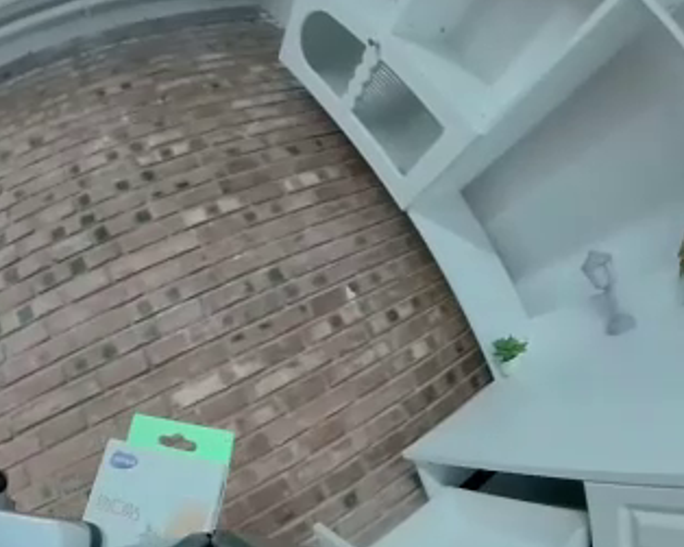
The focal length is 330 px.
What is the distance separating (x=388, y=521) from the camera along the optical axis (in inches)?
28.60

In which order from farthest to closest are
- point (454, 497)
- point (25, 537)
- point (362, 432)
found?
1. point (362, 432)
2. point (454, 497)
3. point (25, 537)

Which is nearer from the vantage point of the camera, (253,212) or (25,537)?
(25,537)

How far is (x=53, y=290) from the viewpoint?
58.2cm

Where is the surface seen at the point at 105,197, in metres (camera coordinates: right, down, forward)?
(-0.592, -0.241, 0.741)

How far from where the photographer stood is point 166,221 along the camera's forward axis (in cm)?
78.6

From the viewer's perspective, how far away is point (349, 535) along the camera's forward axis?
2.186ft

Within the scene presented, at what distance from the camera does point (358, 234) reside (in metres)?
1.04

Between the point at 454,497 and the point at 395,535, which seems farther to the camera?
the point at 454,497

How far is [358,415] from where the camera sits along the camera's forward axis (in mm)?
801

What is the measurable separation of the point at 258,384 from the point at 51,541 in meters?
0.66

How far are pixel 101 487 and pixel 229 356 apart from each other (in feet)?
2.03

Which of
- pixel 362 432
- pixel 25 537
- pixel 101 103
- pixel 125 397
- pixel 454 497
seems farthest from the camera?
pixel 101 103

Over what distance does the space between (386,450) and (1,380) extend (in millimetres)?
973

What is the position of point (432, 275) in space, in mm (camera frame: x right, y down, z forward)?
(281, 2, 1105)

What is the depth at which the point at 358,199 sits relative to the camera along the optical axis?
3.598 ft

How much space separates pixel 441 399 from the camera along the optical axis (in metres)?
0.94

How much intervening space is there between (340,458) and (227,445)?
0.68 m

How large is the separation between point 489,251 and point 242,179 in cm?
74.2

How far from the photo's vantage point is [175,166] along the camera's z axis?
0.87 meters

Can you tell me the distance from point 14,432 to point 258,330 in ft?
2.07

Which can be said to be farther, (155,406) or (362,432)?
(362,432)

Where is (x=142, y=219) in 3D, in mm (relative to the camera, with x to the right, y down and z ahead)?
(-489, -166, 760)
